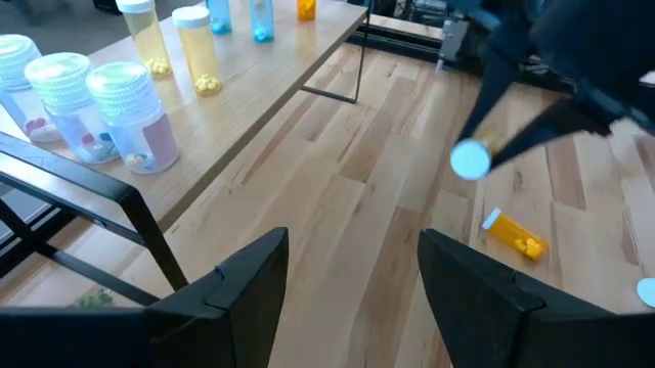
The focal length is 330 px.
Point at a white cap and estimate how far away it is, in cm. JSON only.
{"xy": [191, 20], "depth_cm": 23.7}
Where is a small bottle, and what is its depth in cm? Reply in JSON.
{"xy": [203, 40], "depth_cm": 25.1}
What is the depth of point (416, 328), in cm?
29.6
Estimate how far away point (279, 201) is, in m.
0.389
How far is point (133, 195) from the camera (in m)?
0.159
